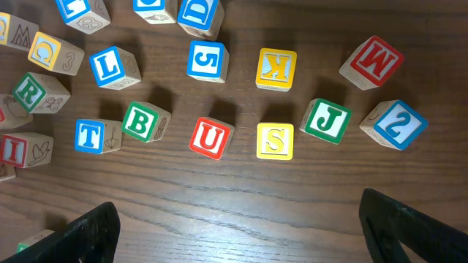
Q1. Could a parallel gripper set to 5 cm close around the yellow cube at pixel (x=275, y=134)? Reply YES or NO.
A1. YES.

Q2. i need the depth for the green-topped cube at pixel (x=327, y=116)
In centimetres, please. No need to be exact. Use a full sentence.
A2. The green-topped cube at pixel (x=327, y=116) sits 19 cm from the camera.

